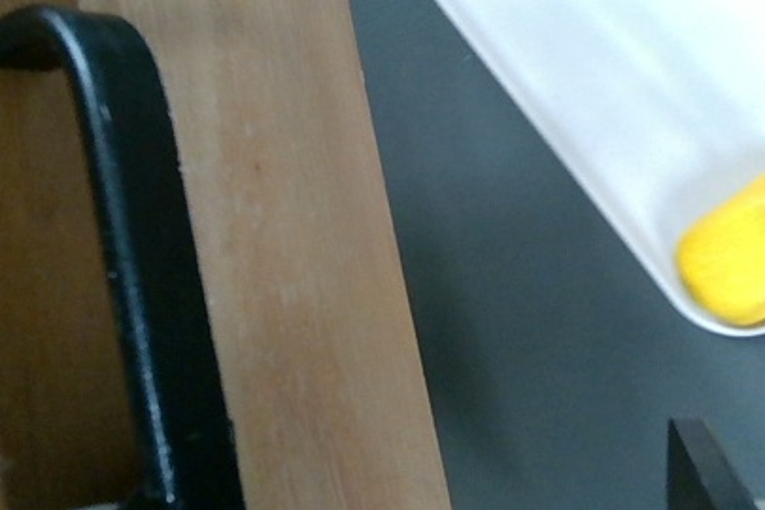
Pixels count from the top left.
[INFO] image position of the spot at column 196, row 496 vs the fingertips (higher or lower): lower
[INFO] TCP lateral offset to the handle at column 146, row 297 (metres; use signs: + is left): 0.043
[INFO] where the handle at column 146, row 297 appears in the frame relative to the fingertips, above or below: above
